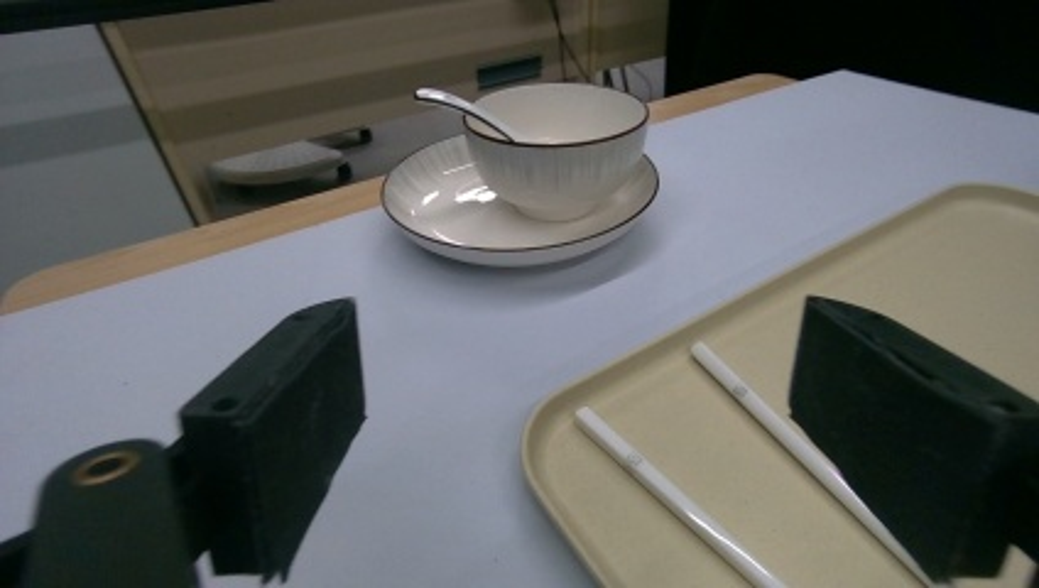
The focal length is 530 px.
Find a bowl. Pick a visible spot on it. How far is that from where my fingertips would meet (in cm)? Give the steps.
Where the fingertips would meet: at (565, 329), depth ≈ 11.4 cm
Bowl: at (557, 170), depth ≈ 29.3 cm
Forward = object depth - fingertip depth = 29.3 - 11.4 = 17.9 cm
Right of the fingertips ≈ 1.1 cm
Down from the fingertips ≈ -7.6 cm
Total distance = √(forward² + right² + down²) = √(17.9² + 1.1² + (-7.6)²) = 19.5 cm
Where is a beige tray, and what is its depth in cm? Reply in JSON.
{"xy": [939, 268], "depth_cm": 29.6}
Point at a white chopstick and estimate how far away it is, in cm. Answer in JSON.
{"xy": [594, 425], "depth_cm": 21.6}
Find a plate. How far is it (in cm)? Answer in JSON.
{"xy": [452, 214], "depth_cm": 36.1}
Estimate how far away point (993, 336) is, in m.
0.253
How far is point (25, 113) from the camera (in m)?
1.018
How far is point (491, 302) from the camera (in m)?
0.296
